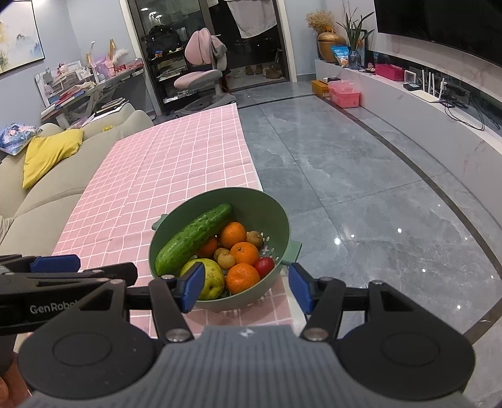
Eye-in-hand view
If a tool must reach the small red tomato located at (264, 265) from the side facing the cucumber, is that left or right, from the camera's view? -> Left
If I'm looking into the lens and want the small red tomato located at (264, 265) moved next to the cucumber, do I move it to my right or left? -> Right
